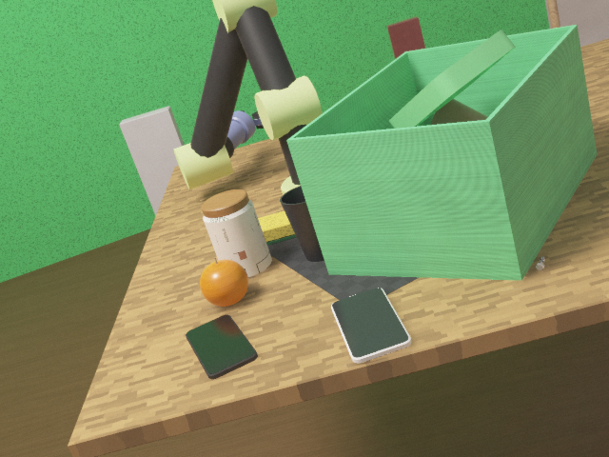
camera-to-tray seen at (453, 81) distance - 1091 mm
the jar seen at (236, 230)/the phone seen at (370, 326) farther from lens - The jar
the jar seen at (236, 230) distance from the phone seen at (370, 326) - 311 mm
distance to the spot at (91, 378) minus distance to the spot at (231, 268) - 1571 mm
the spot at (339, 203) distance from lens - 1104 mm
